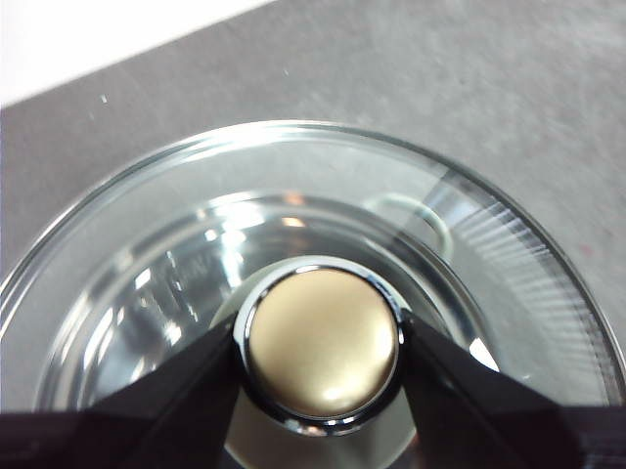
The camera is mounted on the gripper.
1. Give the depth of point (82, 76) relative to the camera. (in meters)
0.550m.
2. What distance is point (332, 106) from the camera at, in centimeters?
54.5cm.
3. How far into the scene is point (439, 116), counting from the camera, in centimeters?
54.2cm.
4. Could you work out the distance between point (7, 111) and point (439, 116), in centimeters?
50.8cm.
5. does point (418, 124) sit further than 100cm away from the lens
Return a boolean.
False
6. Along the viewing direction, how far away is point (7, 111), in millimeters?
515mm.
